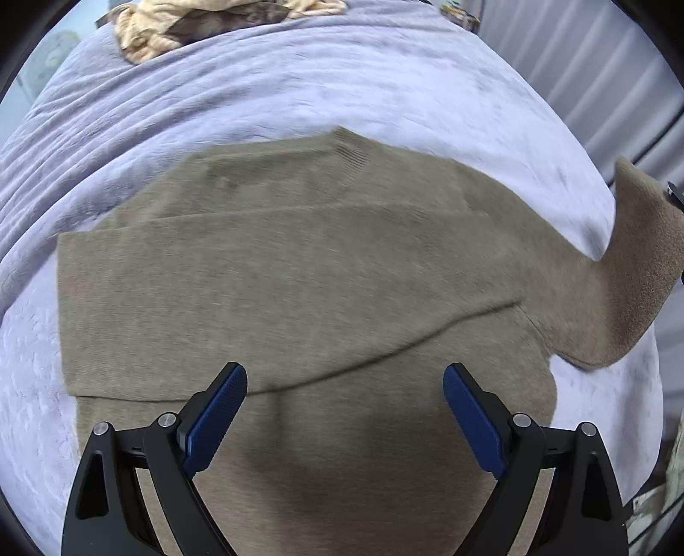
- bed (x, y): (299,86)
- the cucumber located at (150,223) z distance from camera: Cucumber not found
- d(the spot at (417,424), the spot at (255,490)): 10.8 centimetres
